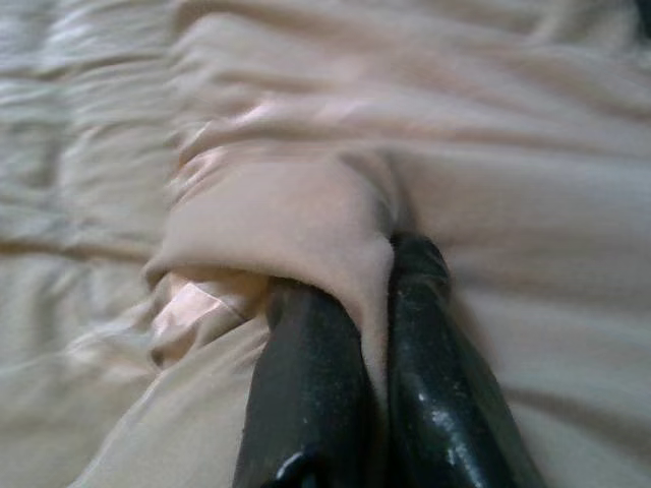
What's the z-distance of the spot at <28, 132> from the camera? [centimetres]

36.3

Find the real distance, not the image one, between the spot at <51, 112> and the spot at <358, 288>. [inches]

16.8

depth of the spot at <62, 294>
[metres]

0.303

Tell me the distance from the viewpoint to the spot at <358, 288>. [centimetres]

6.6

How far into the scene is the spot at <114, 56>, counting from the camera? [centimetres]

40.7

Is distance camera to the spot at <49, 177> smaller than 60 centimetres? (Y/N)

Y

